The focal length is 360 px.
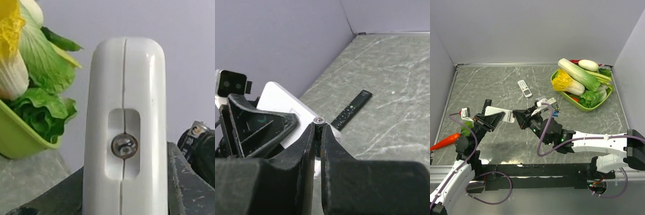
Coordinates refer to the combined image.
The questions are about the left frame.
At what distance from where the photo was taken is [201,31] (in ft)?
2.885

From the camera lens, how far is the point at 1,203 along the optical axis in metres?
0.553

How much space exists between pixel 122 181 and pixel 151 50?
29 mm

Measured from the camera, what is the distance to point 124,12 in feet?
3.065

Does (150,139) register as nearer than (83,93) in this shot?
Yes

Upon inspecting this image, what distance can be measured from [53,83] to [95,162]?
616mm

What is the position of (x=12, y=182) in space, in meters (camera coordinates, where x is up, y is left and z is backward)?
(-0.124, 0.154, -0.618)

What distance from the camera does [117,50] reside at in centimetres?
7.9

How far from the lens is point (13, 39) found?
51.3 centimetres

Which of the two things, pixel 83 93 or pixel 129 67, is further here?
pixel 83 93

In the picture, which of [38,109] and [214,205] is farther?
[38,109]

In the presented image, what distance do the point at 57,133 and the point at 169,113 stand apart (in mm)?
326

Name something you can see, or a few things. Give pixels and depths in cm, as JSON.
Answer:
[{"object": "white remote", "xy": [125, 185], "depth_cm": 6.9}]

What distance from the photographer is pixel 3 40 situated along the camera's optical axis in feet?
1.630

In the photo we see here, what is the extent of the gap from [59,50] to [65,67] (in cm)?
6.3

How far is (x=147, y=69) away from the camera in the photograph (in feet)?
0.252

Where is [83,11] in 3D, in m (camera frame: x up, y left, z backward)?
(0.254, 0.060, -0.962)

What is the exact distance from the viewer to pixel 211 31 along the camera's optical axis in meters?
0.874
